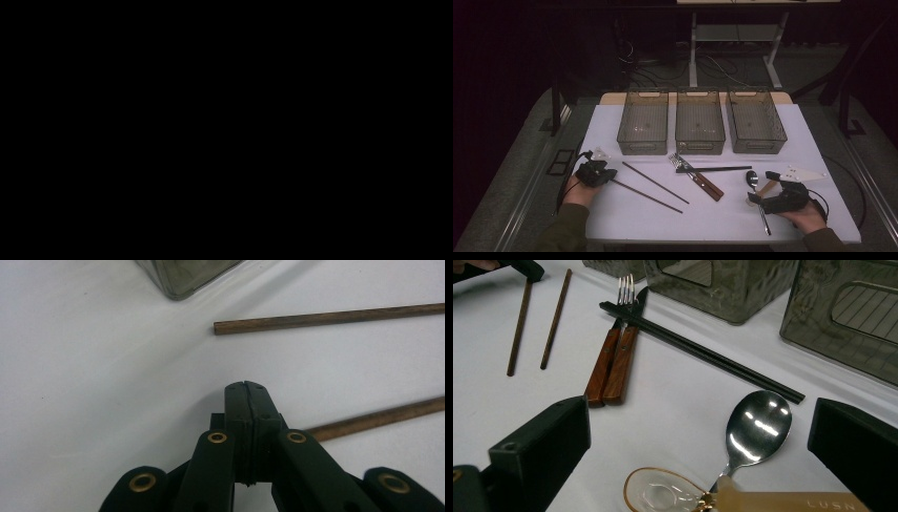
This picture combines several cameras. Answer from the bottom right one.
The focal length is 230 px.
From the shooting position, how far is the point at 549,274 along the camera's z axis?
1.315 ft

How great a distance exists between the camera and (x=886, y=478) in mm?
63

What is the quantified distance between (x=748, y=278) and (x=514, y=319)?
300 mm

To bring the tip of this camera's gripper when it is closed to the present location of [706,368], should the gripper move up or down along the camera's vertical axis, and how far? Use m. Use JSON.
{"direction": "up", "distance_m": 0.021}

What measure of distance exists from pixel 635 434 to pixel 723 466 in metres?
0.064

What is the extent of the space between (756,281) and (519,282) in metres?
0.397

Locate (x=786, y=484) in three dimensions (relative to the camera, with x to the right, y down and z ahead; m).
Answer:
(0.063, 0.056, 0.128)

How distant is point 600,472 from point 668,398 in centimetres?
7.2

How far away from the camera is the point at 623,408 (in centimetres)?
17.9

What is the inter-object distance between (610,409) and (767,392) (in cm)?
11.6

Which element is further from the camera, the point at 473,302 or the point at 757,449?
the point at 473,302

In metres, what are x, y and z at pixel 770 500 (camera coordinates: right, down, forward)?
(0.048, 0.057, 0.113)

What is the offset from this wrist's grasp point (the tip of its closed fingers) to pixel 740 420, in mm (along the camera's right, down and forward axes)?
(34, 16, 35)

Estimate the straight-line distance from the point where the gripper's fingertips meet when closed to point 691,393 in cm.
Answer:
6.8

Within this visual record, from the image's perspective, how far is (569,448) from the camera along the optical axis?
2.81 inches

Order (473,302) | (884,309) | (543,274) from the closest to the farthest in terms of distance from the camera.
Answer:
(884,309) < (473,302) < (543,274)

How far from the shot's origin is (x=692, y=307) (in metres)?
0.264

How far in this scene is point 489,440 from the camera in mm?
175

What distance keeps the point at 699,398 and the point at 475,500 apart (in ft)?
0.473

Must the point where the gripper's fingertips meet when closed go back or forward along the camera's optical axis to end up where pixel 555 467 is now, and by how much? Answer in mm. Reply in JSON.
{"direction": "back", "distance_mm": 48}

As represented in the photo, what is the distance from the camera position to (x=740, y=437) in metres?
0.143

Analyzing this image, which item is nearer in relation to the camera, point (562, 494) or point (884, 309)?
point (562, 494)

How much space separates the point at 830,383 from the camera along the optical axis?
171mm

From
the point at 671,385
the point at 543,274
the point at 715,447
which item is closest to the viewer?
the point at 715,447

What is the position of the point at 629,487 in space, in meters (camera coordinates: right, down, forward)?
(-0.028, 0.061, 0.138)

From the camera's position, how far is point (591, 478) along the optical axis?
0.475 feet
